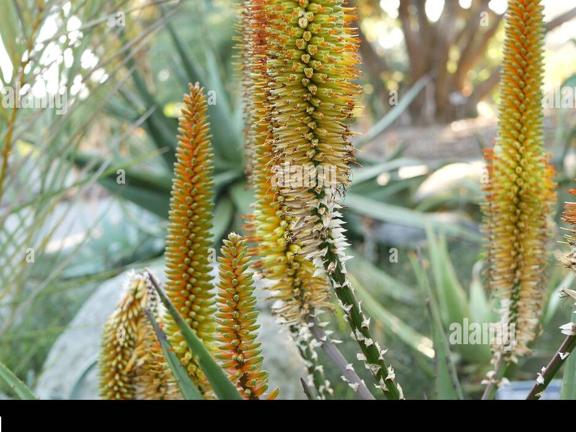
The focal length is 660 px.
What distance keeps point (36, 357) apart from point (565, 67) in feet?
43.9

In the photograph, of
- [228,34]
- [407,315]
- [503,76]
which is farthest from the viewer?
[228,34]

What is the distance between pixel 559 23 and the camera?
9809 mm

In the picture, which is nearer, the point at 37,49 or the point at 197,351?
the point at 197,351

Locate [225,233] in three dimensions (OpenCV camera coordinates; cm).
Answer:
(-35, 10, 369)

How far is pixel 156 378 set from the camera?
74cm

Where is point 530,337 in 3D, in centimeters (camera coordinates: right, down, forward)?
(34, 17, 93)

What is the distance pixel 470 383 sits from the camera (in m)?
3.24

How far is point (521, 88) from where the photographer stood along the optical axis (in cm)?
80

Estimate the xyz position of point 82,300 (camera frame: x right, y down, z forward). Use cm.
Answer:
(-139, 57, 453)

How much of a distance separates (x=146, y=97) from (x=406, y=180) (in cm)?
189

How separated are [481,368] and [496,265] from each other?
2444 mm

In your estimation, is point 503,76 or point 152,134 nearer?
point 503,76

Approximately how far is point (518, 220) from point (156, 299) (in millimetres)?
491

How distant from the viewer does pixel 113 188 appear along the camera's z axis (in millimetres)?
3865

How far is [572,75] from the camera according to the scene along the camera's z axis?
11.0 ft

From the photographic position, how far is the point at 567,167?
560cm

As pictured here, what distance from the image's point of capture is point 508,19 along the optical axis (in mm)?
766

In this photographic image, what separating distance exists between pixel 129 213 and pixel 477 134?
3.22m

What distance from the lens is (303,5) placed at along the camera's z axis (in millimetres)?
575

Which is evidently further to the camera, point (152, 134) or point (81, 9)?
point (152, 134)

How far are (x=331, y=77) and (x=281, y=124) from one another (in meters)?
0.06

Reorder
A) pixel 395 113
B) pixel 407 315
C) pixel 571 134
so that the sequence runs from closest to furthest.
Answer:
pixel 571 134 < pixel 407 315 < pixel 395 113
